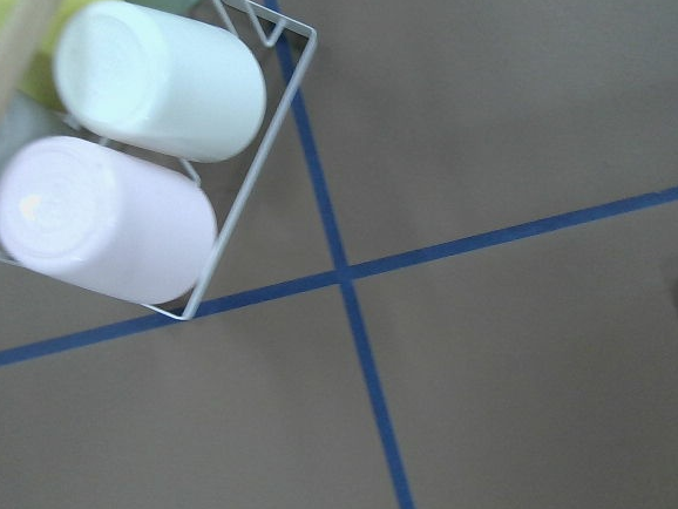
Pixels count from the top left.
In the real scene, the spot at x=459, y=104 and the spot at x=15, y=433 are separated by 37.8 cm, point to point.
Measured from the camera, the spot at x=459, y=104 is 39.5 cm away.
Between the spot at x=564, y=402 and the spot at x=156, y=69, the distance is 31.8 cm.
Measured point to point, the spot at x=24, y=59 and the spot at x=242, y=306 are 20.1 cm apart.
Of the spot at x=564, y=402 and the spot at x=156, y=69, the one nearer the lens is the spot at x=156, y=69.
